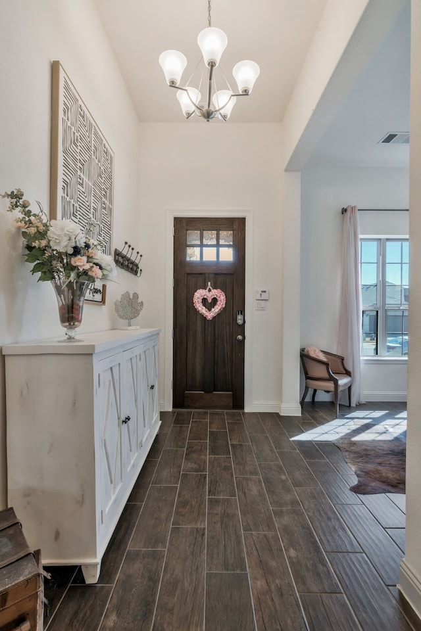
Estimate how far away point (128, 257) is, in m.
3.182
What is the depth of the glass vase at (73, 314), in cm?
148.4
